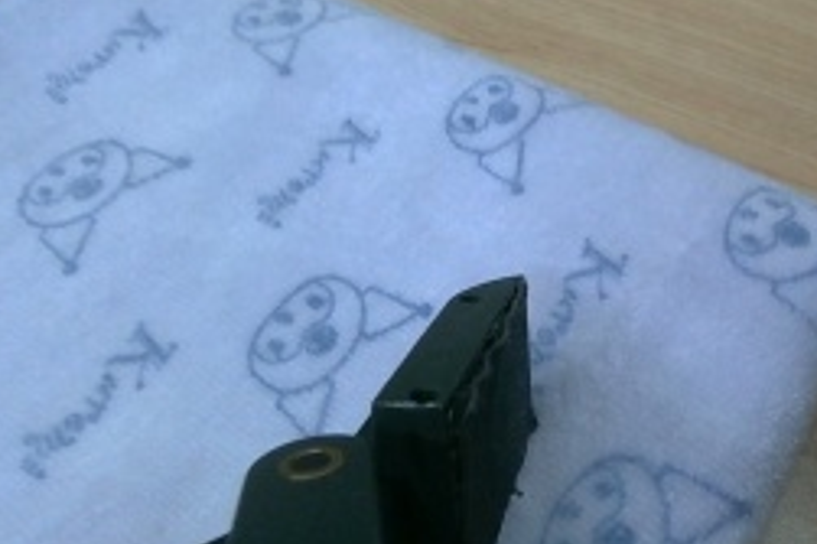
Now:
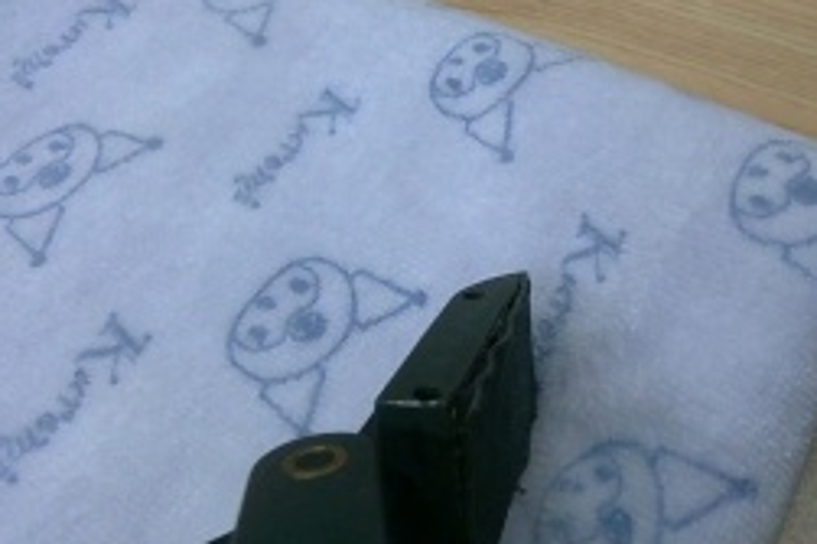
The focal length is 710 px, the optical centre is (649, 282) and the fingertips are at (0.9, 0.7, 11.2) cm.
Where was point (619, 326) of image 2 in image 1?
[620, 339]
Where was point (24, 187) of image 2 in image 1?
[57, 198]
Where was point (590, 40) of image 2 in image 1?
[591, 82]
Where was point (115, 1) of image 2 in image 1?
[148, 25]
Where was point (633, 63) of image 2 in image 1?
[631, 107]
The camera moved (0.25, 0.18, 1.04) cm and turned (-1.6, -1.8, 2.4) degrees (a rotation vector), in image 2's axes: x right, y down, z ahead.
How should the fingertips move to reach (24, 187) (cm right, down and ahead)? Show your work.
Match in image 1: (57, 198)
Lens distortion: small
Without the rotation = (57, 198) rotated by (1.6, 1.8, -2.4) degrees = (89, 204)
Parallax in x = 89 - 24 = 65 px
Pixels from centre = 89 - 649 = -560 px
Depth = (focal length * move right - pixels from centre * move ahead) / parallax = (710 * 0.25 - (-560) * 1.04) / 65 = (177.5 - (-582.4)) / 65 = 759.9 / 65 = 11.7 cm
Right of the camera = (x - centre x) * depth / focal length = (24 - 649) * 11.7 / 710 = -10.3 cm
Down from the camera = (y - centre y) * depth / focal length = (187 - 282) * 11.7 / 710 = -1.6 cm
From the fingertips = (right, down, depth) - fingertips = (-10.3, -1.6, 11.7) - (0.9, 0.7, 11.2) = (-11.2, -2.3, 0.5) cm
Is that point where the fingertips would close? no
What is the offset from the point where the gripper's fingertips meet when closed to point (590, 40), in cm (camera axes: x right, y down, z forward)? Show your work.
Match in image 1: (591, 82)
Lens distortion: small
Without the rotation = (591, 82) rotated by (1.6, 1.8, -2.4) degrees = (604, 63)
Parallax in y = 63 - 40 = 23 px
Pixels from centre = 63 - 282 = -219 px
Depth = (focal length * move down - pixels from centre * move ahead) / parallax = (710 * 0.18 - (-219) * 1.04) / 23 = (127.8 - (-227.76)) / 23 = 355.56 / 23 = 15.5 cm
Right of the camera = (x - centre x) * depth / focal length = (590 - 649) * 15.5 / 710 = -1.3 cm
Down from the camera = (y - centre y) * depth / focal length = (40 - 282) * 15.5 / 710 = -5.3 cm
From the fingertips = (right, down, depth) - fingertips = (-1.3, -5.3, 15.5) - (0.9, 0.7, 11.2) = (-2.2, -6.0, 4.3) cm
Is that point where the fingertips would close? no
